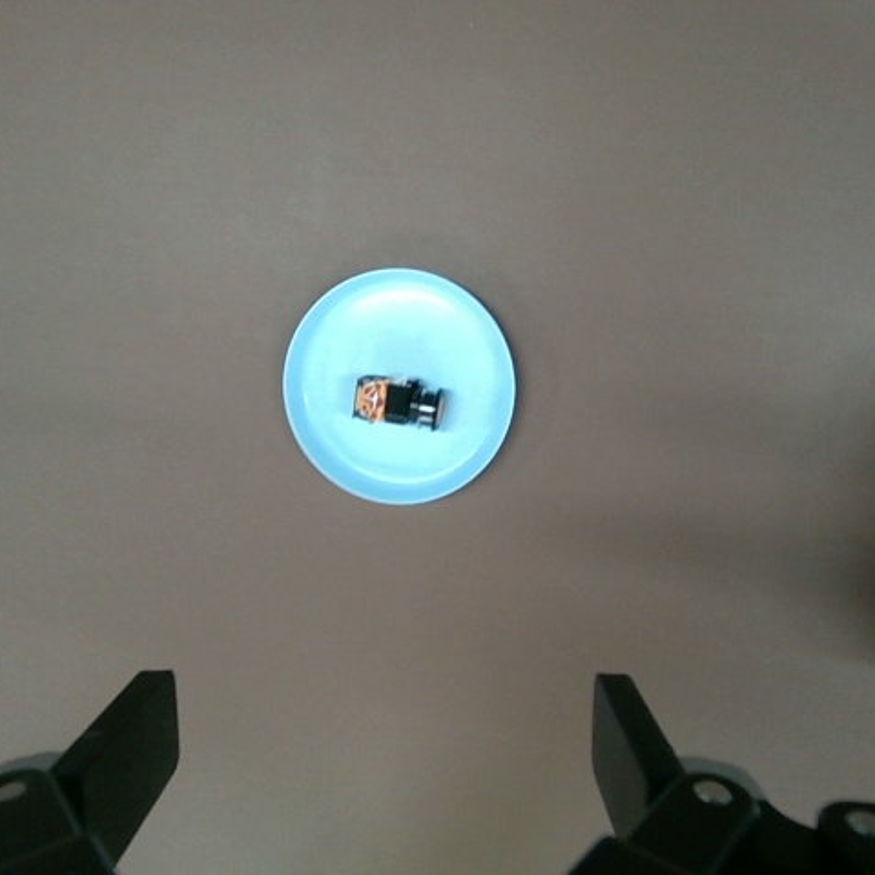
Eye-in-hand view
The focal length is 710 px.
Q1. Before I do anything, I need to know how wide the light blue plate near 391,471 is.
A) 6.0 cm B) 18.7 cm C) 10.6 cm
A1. B) 18.7 cm

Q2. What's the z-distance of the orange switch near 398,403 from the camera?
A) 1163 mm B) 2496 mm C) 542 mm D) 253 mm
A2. C) 542 mm

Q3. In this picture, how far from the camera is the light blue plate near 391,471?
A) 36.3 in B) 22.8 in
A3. B) 22.8 in

